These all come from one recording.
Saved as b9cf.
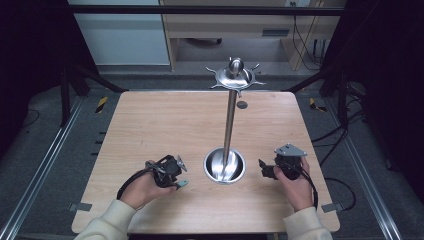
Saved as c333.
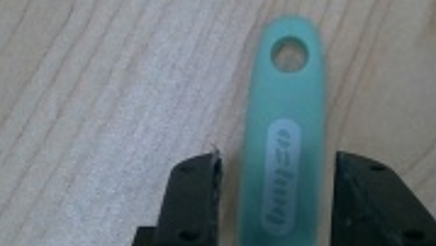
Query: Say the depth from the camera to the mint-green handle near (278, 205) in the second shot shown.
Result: Approx. 94 mm
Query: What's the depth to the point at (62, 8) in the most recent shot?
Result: Approx. 123 mm
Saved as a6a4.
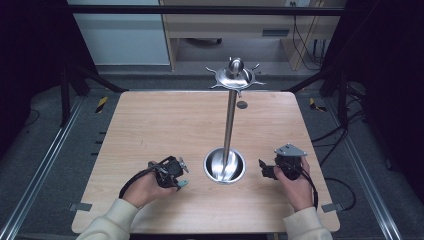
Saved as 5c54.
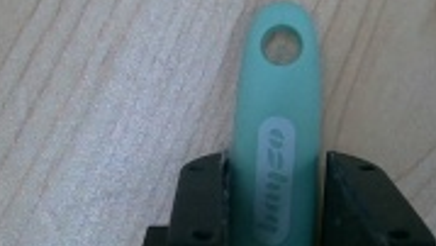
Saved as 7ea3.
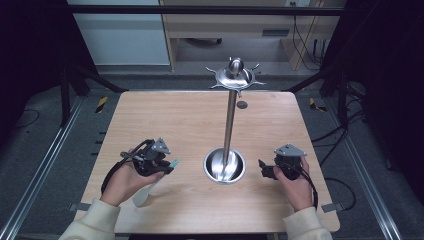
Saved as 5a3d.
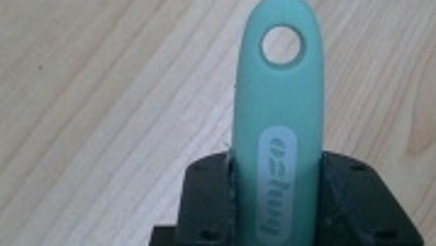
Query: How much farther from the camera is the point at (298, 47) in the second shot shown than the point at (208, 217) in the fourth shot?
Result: 43 mm
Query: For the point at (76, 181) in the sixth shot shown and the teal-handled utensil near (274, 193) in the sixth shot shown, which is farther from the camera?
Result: The point at (76, 181) in the sixth shot shown
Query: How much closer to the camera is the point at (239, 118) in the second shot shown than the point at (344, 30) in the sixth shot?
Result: 100 mm
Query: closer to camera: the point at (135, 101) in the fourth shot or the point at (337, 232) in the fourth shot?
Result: The point at (337, 232) in the fourth shot
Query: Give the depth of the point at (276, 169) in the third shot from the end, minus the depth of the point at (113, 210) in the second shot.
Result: -31 mm
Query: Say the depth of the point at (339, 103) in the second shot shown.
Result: Approx. 119 mm
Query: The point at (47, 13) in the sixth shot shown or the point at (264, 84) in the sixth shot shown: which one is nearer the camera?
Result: The point at (264, 84) in the sixth shot shown
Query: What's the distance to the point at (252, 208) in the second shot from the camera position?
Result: Approx. 95 mm
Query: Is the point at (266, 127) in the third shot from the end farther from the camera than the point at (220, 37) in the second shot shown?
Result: No
